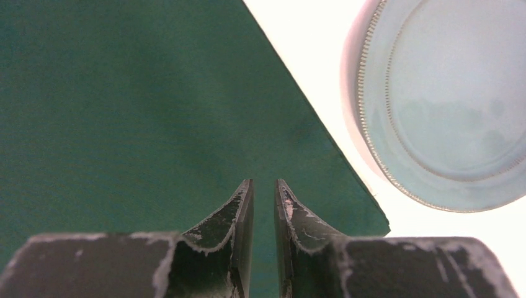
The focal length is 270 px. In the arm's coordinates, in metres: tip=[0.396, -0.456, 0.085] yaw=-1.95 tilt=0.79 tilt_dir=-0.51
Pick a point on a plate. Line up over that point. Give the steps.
Plate: at (441, 81)
Going straight down, the gripper lands at: (254, 166)
Gap right in the picture ≈ 0.152 m
Gap up in the picture ≈ 0.067 m
Picture right, in the arm's axes = (cos(yaw), sin(yaw)) = (cos(-1.95), sin(-1.95)) = (-0.370, -0.929)
Picture up, in the arm's axes = (-sin(yaw), cos(yaw)) = (0.929, -0.370)
Move = gap right · picture right + gap up · picture up = 0.152 · (-0.370, -0.929) + 0.067 · (0.929, -0.370) = (0.006, -0.166) m
New position = tip + move = (0.396, -0.456) + (0.006, -0.166) = (0.402, -0.622) m
Length of the move = √(0.006² + (-0.166)²) = 0.166 m
Lined up already (within 0.02 m)? 0.166 ≥ 0.02, so no
